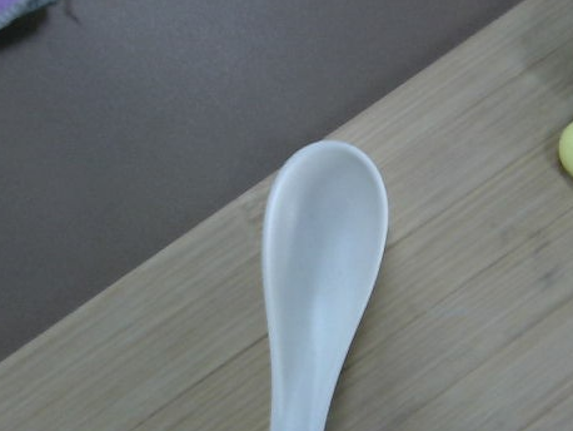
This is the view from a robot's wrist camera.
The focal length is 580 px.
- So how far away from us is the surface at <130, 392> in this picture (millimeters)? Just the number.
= 181
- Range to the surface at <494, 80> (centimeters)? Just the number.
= 19.5
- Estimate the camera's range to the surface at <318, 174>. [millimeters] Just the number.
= 174
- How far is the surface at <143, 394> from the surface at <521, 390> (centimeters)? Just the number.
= 11.7
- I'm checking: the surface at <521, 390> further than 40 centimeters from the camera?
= no
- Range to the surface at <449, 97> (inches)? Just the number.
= 7.6
